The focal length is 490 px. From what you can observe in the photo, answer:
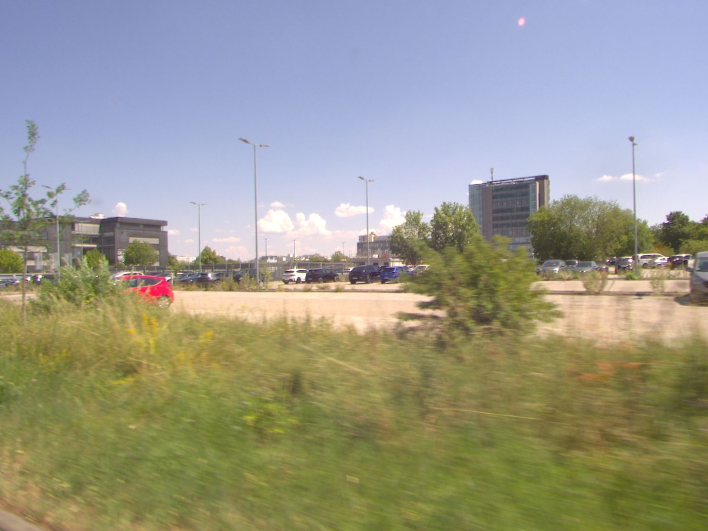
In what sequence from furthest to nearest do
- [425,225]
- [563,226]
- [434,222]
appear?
[425,225], [434,222], [563,226]

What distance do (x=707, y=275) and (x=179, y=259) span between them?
36.3 meters

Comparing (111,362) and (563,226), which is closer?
(111,362)

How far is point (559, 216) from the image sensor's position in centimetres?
5271

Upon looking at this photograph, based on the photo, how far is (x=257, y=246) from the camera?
3587cm

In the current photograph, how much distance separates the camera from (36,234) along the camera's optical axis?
11.8 meters

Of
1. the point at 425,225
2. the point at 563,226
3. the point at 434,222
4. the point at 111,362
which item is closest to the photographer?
the point at 111,362

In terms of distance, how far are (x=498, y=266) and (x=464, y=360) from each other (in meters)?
1.88

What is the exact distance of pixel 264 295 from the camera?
2976cm

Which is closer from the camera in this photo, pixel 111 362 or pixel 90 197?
pixel 111 362

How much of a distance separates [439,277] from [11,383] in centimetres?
572

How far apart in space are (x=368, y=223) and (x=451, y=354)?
44.0 meters

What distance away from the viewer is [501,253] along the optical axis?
25.5 feet

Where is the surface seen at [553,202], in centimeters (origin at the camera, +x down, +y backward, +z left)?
(-711, -5574, -2348)

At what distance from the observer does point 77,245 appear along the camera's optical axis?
13.0m

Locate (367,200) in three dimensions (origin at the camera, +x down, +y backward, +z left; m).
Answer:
(-6.45, -50.81, -1.52)

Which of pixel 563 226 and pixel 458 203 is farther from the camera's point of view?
pixel 458 203

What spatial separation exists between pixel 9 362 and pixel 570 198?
5665cm

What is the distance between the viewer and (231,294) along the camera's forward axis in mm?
31825

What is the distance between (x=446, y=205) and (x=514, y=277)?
55.1 metres

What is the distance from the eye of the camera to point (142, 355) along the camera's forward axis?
6.70 m

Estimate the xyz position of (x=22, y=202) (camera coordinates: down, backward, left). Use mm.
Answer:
(-1389, -12127, 7565)

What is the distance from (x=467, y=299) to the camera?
7407mm
